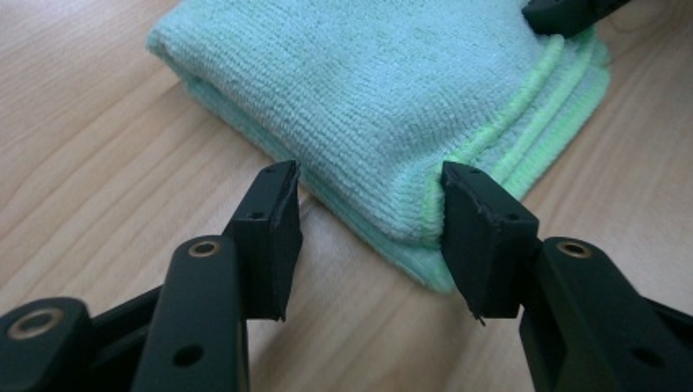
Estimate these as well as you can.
Q: Does point (558,43) appear deeper in the image than the cloth near (393,106)? Return a boolean.
A: true
Q: Distance of point (316,249) from the lens in centimeters?
A: It's roughly 11.1 centimeters from the lens.
Q: Which has more distance from the camera: point (136,271) or point (48,98)?
A: That's point (48,98).
Q: Can you tell if point (522,227) is closer to the camera than point (425,102)? Return a boolean.
A: true
Q: How far does point (412,363) lie from the point of view of this shot in centimeters?
A: I'd estimate 10.0 centimeters.
Q: What's the 3D distance point (425,102) to the cloth near (393,106) in centimeters?
A: 1.1 centimeters or so.
Q: Estimate the true distance between point (522,227) and point (558,43). I need it in centimeters.
A: The distance is about 9.7 centimeters.
